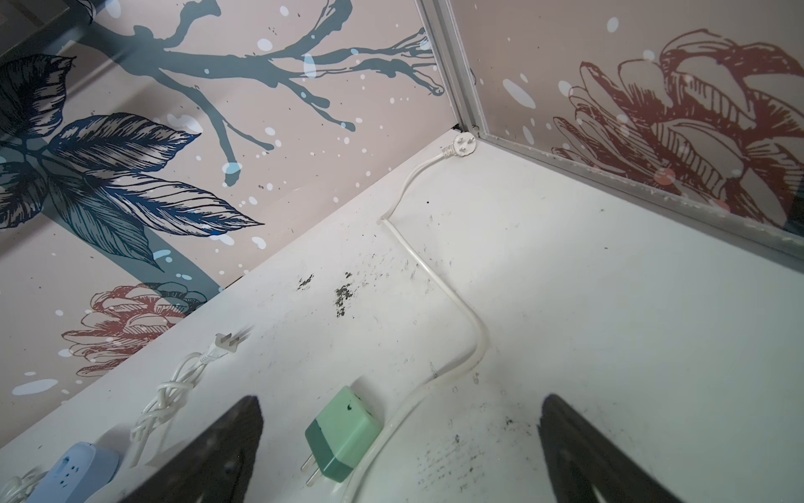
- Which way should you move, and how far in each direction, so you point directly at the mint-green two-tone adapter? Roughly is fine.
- 4 cm left, 12 cm down.
